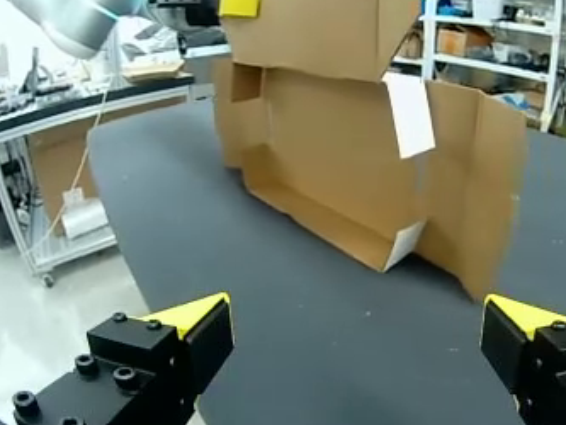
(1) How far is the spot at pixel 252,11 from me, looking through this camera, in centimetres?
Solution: 26.9
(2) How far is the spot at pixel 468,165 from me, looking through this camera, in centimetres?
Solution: 20.1
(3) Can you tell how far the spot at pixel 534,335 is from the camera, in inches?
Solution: 2.7
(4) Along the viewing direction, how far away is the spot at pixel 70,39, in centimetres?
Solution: 40.7
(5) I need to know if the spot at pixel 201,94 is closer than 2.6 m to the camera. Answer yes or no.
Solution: Yes
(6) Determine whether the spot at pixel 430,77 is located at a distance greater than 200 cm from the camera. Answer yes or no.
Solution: Yes
